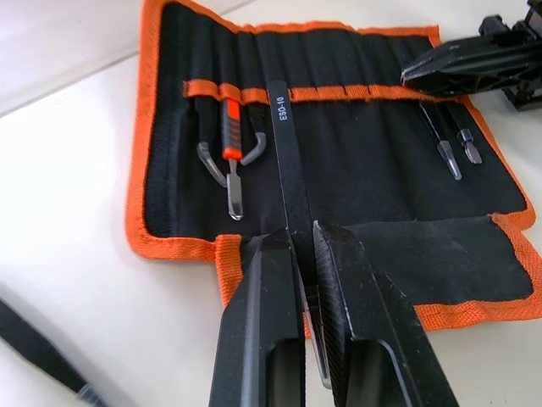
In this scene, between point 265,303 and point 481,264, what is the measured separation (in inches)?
5.47

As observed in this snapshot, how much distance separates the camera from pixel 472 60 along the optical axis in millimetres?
194

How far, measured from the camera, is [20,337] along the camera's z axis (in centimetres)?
12.0

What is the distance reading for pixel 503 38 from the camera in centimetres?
20.2

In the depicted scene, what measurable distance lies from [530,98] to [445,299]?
171mm

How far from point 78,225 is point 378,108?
176mm

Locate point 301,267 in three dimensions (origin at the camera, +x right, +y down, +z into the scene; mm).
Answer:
(9, 18, 95)

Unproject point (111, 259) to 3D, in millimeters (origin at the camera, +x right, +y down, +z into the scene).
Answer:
(-66, 23, 138)

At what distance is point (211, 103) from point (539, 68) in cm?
19.8

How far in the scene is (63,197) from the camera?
149mm

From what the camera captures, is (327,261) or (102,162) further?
(102,162)

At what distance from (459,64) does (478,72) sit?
0.48 inches

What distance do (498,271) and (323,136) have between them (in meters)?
0.109

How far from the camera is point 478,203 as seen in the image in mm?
178

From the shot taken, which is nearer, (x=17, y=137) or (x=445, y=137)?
(x=17, y=137)

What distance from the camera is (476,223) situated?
171mm

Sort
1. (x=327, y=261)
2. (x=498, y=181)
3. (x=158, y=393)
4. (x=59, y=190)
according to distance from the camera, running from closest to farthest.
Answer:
1. (x=327, y=261)
2. (x=158, y=393)
3. (x=59, y=190)
4. (x=498, y=181)

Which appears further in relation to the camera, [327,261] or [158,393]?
[158,393]

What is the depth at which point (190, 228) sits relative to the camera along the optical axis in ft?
0.478

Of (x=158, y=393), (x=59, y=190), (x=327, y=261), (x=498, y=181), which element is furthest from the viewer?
(x=498, y=181)

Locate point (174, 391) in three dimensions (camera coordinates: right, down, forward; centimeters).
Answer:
(-3.4, 6.8, 11.9)

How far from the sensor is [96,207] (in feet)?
0.486

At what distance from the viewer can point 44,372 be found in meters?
0.116
